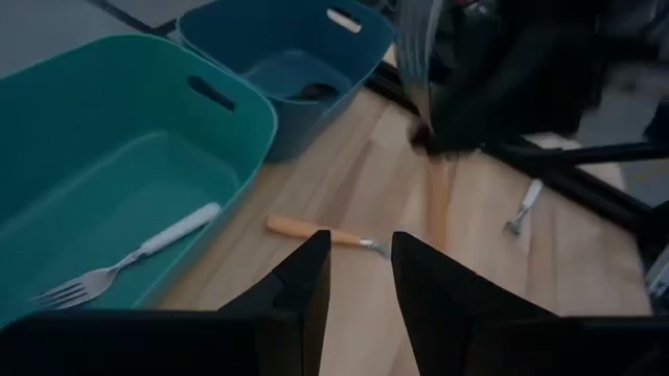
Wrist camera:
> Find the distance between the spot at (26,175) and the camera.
approximately 30.1 cm
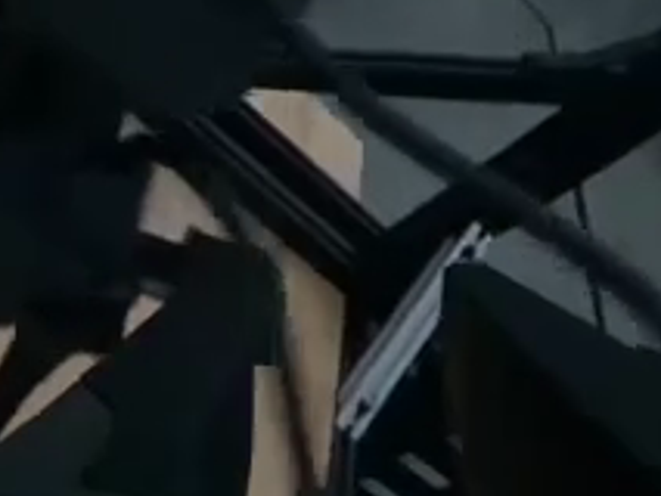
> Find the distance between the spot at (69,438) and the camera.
approximately 6.7 cm
